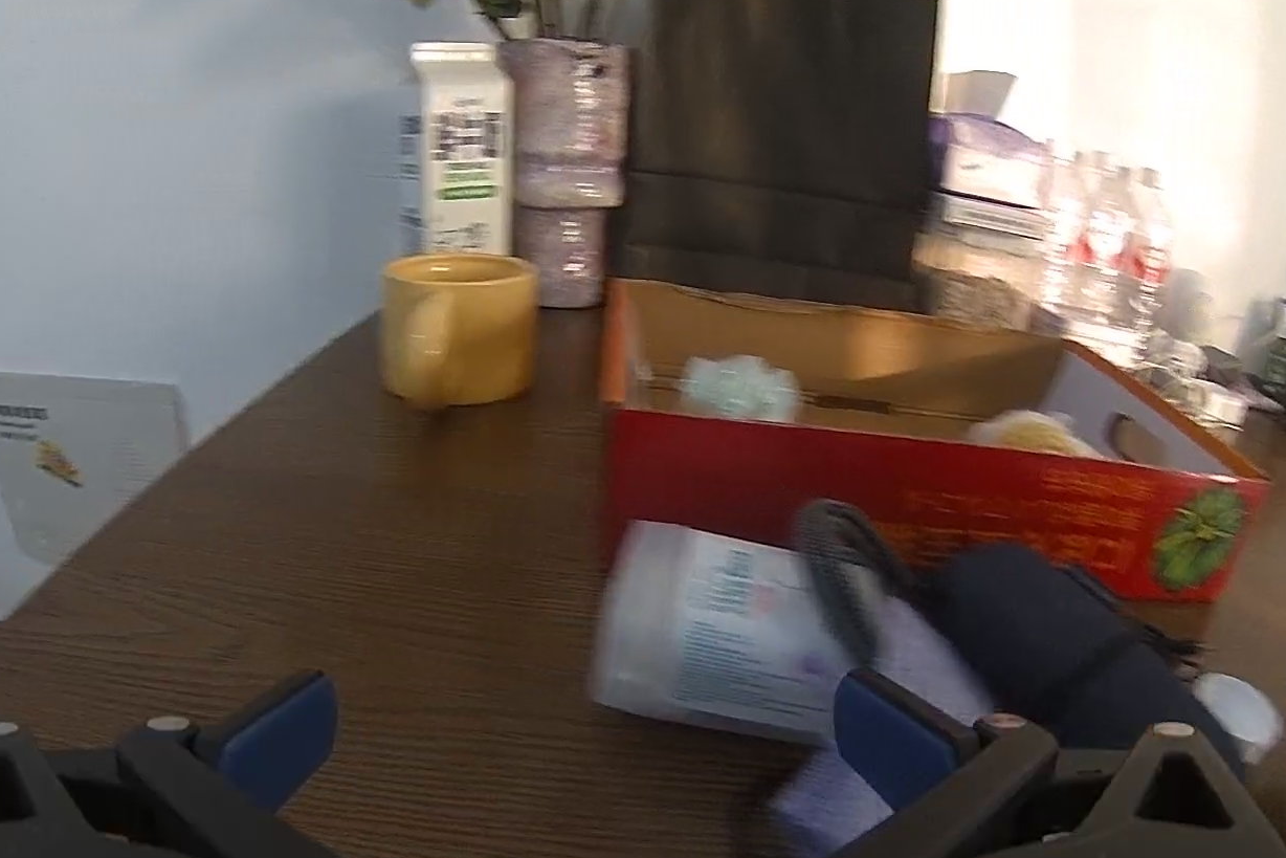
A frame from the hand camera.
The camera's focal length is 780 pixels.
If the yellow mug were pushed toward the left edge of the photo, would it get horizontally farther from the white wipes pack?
yes
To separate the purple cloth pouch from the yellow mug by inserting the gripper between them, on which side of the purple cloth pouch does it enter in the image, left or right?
left
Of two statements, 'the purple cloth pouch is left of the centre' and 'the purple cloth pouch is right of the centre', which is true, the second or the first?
the second
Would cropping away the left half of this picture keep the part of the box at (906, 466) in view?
yes
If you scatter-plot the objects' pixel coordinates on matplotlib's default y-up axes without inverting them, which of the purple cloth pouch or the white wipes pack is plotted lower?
the white wipes pack
